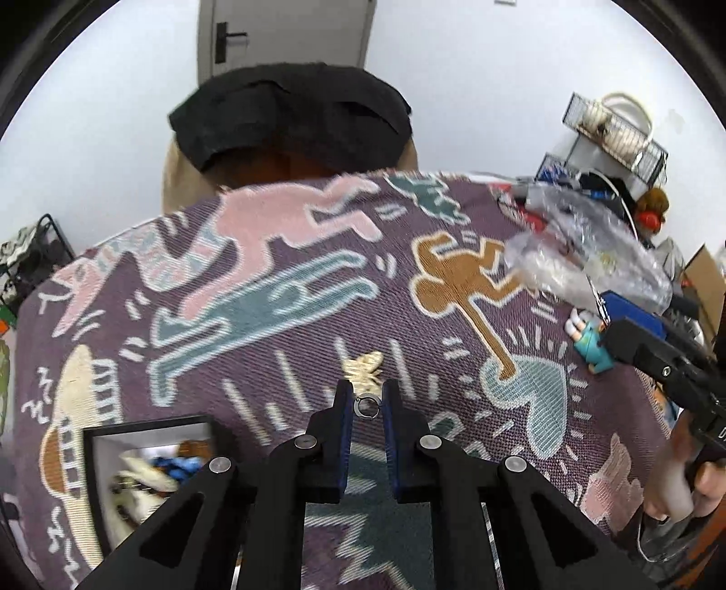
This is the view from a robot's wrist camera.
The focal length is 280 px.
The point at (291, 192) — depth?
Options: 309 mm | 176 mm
309 mm
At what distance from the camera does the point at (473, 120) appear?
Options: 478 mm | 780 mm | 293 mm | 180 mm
780 mm
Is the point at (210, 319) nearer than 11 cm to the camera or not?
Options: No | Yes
No
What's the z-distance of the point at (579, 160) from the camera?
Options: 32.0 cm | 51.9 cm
51.9 cm
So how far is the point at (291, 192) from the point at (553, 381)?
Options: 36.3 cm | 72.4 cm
36.3 cm
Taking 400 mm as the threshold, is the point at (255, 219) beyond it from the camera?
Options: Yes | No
No
